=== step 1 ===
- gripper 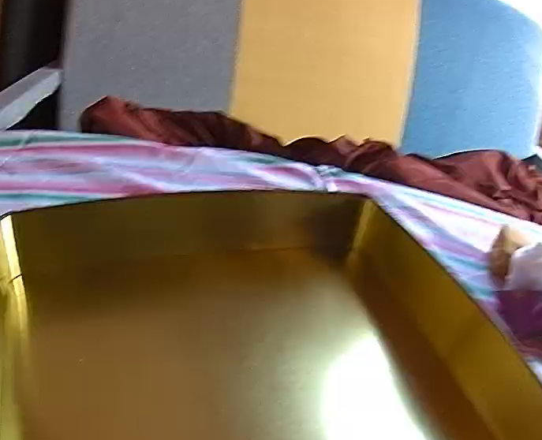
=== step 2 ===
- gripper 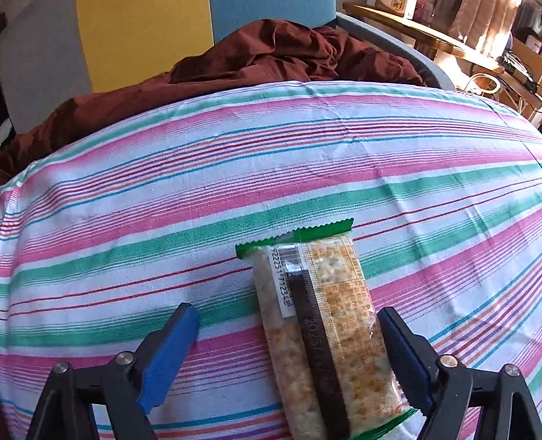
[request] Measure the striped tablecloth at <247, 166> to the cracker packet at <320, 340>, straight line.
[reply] 4.8 inches
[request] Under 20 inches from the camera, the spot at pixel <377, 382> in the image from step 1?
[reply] yep
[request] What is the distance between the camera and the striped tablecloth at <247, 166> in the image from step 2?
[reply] 6.6 inches
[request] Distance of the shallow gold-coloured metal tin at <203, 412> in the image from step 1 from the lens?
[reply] 9.3 inches
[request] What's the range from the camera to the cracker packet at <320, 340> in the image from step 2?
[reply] 3.5 inches
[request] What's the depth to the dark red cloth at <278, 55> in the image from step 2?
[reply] 13.8 inches
